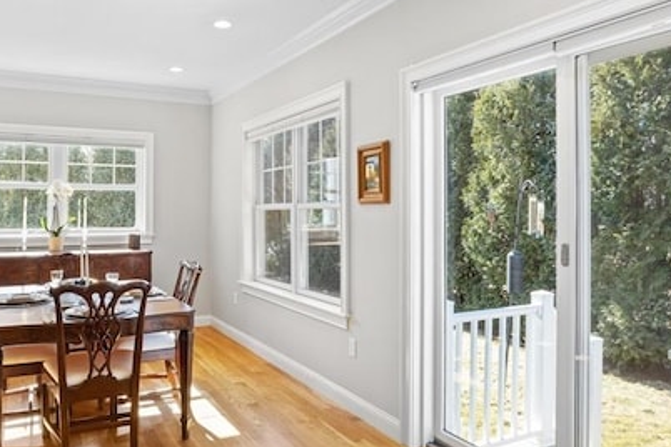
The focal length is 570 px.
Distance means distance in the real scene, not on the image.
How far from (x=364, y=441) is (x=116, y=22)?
3.14 m

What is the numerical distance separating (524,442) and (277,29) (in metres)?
3.03

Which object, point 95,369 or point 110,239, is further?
point 110,239

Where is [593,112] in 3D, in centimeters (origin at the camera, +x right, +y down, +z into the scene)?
(100, -43, 229)

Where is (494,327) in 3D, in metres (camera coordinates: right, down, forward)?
(0.86, 0.57, 3.15)

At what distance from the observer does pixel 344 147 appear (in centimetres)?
362

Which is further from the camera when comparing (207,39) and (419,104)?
(207,39)

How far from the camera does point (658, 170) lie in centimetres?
211

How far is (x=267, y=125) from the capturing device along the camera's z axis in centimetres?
474

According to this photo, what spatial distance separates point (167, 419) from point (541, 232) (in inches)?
94.9

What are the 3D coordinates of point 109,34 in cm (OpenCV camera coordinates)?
(-166, -139, 402)

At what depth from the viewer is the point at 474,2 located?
267cm

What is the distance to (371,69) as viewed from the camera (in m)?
3.40

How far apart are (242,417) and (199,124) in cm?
357

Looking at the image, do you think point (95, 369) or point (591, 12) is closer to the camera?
point (591, 12)

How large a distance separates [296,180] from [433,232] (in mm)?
1607

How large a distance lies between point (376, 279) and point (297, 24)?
1.83m

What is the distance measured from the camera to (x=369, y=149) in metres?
3.37

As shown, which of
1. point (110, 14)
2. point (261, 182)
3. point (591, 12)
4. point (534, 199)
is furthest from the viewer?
point (261, 182)

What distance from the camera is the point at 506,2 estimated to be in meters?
2.50

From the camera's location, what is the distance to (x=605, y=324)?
2.29 meters

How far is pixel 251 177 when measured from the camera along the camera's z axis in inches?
205

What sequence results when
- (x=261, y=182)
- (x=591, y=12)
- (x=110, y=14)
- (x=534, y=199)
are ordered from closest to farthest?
(x=591, y=12) → (x=534, y=199) → (x=110, y=14) → (x=261, y=182)
